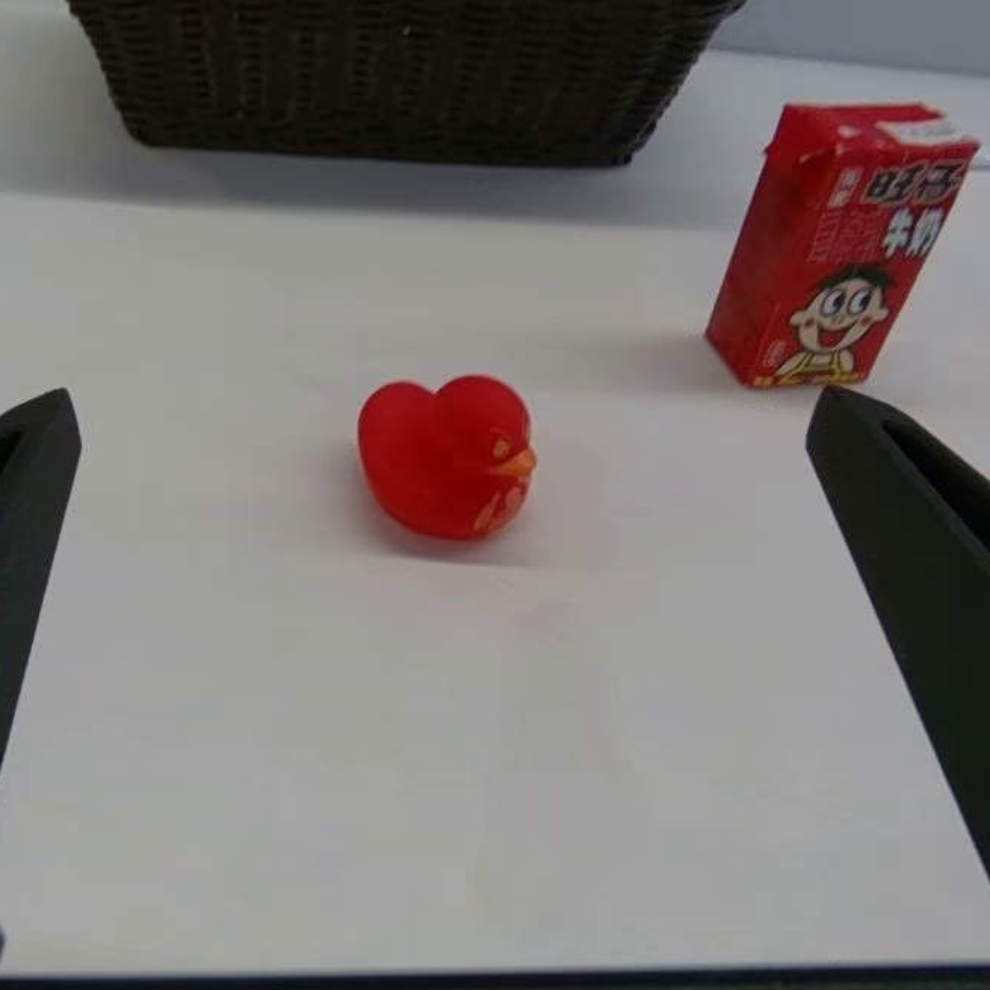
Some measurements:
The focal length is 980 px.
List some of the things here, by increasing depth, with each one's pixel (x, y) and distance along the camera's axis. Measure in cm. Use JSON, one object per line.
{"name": "orange object", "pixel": [455, 461], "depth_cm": 24.2}
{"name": "red milk carton", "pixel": [848, 207], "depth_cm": 28.2}

